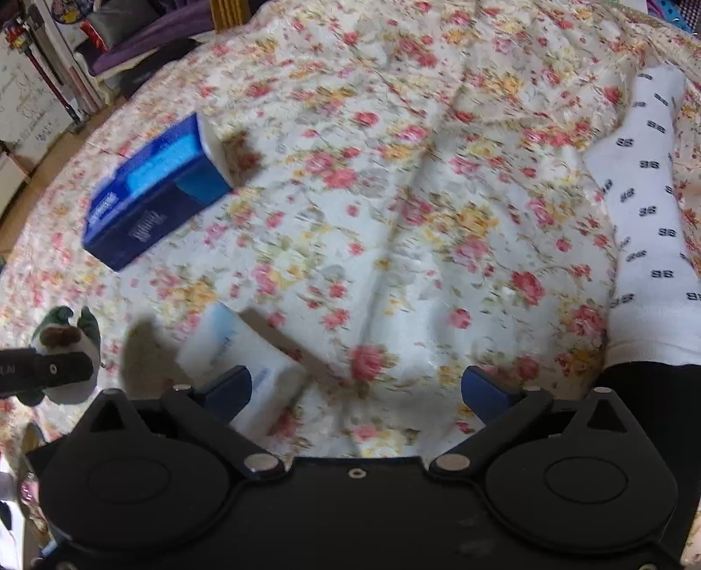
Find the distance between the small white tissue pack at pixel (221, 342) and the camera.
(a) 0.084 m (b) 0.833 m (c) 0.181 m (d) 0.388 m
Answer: (c)
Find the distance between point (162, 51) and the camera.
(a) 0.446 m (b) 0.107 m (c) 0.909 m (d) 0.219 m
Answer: (c)
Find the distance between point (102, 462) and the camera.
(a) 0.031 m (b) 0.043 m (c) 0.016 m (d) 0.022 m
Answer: (b)
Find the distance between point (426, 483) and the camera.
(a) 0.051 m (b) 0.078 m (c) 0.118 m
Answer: (a)
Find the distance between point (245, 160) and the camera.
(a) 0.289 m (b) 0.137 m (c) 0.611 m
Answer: (a)
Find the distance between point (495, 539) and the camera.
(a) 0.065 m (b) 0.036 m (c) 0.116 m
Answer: (b)
